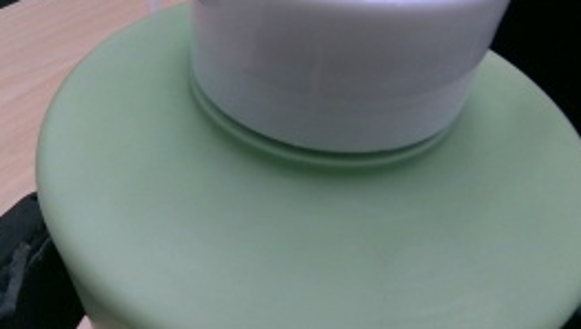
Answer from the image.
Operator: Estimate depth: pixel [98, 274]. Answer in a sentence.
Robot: Pixel [98, 274] sits about 5.3cm away.
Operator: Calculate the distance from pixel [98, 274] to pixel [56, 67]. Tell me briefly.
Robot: Roughly 37.3cm in a straight line.
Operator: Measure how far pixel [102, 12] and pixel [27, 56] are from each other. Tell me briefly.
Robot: Around 9.1cm.
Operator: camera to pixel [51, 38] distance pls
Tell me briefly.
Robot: 40.2cm or so.
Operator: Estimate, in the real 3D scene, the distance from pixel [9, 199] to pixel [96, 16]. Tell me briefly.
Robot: About 22.5cm.
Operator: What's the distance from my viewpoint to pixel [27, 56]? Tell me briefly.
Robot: Somewhere near 38.1cm.
